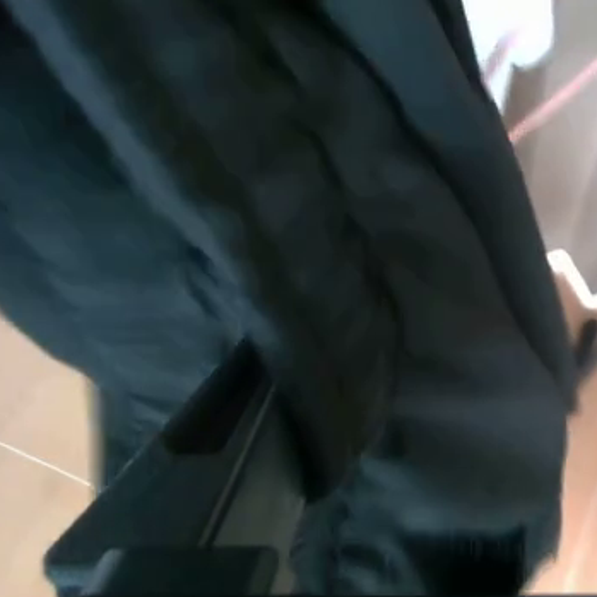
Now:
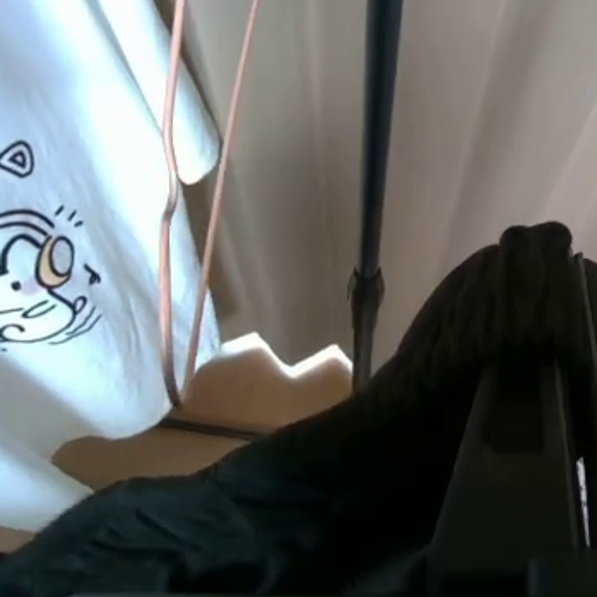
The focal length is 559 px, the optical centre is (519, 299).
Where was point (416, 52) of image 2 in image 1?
out of view
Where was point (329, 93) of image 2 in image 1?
out of view
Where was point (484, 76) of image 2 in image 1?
out of view
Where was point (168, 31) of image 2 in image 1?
out of view
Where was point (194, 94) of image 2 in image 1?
out of view
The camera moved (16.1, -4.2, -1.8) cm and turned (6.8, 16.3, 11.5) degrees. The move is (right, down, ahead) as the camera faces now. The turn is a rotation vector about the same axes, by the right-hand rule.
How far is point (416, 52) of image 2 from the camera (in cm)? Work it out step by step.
Match in image 1: out of view, so can't triangulate
Depth by eye ≈ 63.9 cm
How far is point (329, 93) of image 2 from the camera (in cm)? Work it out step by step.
Match in image 1: out of view, so can't triangulate
Depth by eye ≈ 69.2 cm
